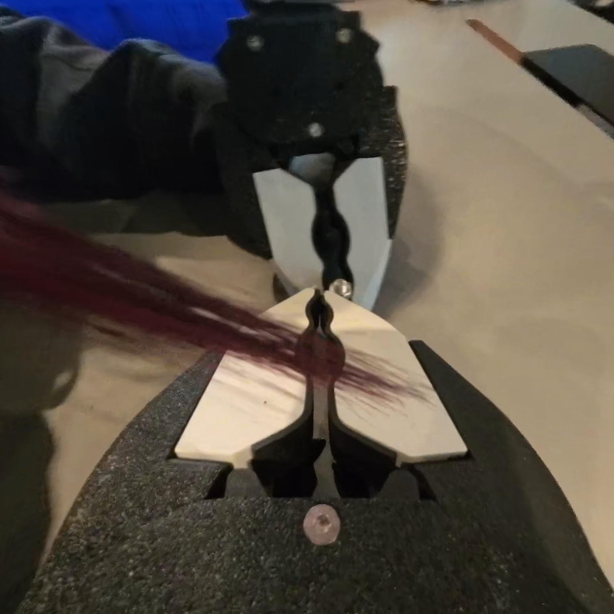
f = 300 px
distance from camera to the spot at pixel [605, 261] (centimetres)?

19.2 cm

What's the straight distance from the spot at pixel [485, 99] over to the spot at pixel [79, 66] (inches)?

13.8 in

